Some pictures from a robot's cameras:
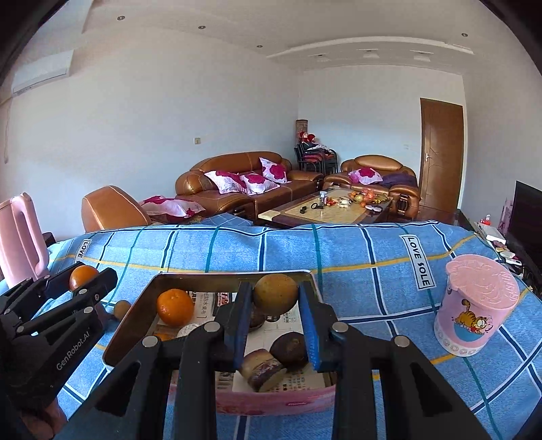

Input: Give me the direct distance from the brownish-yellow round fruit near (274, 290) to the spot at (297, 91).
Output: About 16.1 feet, straight-line.
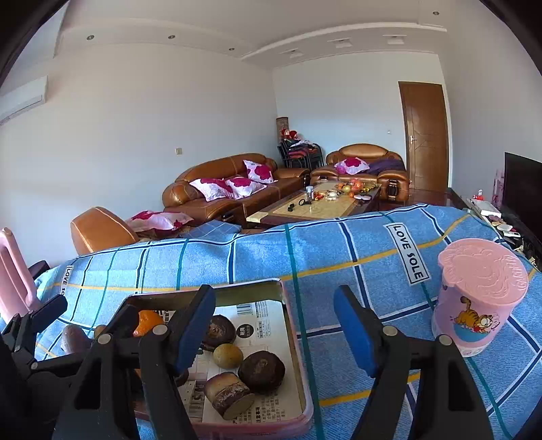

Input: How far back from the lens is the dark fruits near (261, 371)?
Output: Estimated at 0.4 feet.
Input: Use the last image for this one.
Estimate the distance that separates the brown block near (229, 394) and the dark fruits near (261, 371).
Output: Straight line: 0.1 feet.
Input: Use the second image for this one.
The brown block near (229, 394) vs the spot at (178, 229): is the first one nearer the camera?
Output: yes
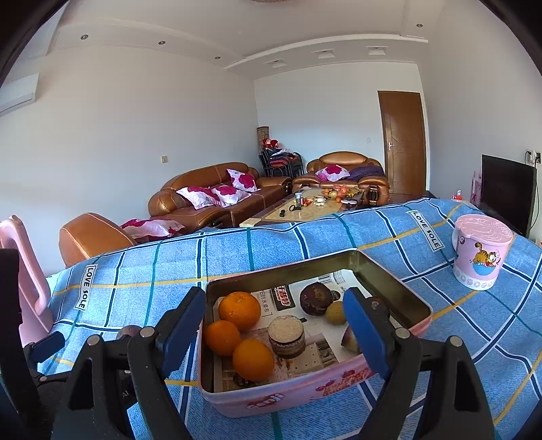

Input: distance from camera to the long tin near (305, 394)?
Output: Roughly 0.4 feet.
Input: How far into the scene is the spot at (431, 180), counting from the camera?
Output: Maybe 10.2 feet.
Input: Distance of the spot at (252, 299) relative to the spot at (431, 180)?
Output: Straight line: 14.4 feet.
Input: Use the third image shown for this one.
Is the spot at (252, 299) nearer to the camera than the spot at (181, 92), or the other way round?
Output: The spot at (252, 299), I think.
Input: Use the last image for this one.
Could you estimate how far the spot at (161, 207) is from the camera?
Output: Approximately 6.8 feet.
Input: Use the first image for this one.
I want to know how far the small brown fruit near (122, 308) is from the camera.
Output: Its depth is about 0.7 feet.
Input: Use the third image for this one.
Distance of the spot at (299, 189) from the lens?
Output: Estimated at 10.5 feet.
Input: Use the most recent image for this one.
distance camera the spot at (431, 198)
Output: Estimated at 1.2 feet.
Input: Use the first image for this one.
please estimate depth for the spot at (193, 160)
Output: It's about 8.1 feet away.
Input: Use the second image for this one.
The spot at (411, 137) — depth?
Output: Looks like 9.6 feet.
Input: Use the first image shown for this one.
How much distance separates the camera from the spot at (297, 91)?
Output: It's about 12.5 feet away.
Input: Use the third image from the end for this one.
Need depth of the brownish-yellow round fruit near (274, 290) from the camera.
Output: Roughly 0.4 feet.
